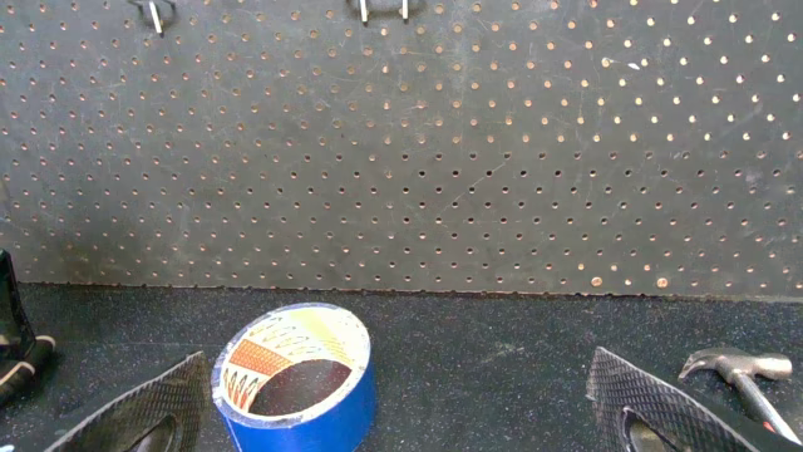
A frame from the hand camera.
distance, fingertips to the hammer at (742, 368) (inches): 10.9
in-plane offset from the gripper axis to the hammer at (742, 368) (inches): right by 8.5, then down by 5.0
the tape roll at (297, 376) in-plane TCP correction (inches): left by 2.9, then down by 6.0
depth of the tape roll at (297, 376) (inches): 11.4
